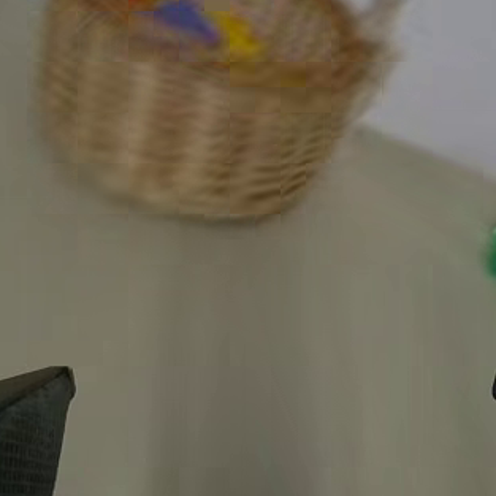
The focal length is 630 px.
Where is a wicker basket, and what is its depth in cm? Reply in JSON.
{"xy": [192, 133], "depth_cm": 35.3}
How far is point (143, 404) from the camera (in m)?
0.31
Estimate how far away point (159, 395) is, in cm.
31.7
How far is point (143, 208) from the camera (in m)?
0.39
